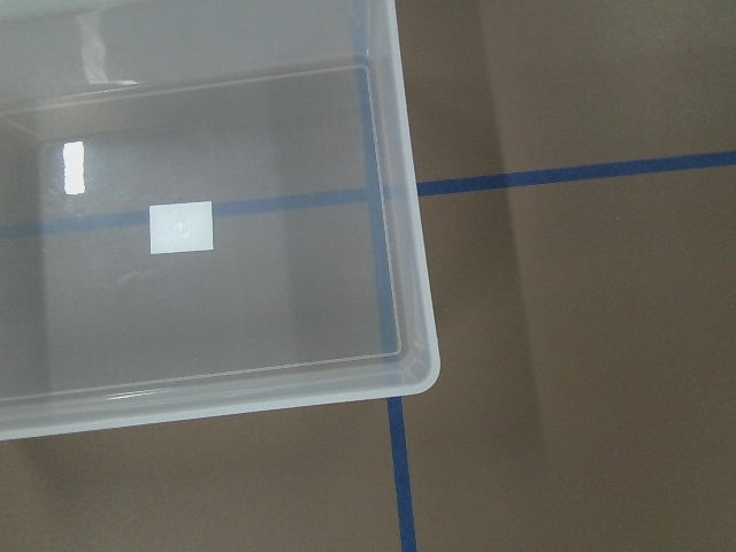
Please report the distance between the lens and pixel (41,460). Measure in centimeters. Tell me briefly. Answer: About 37cm.
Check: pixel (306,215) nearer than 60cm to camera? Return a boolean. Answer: true
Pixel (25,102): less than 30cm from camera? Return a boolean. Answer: false
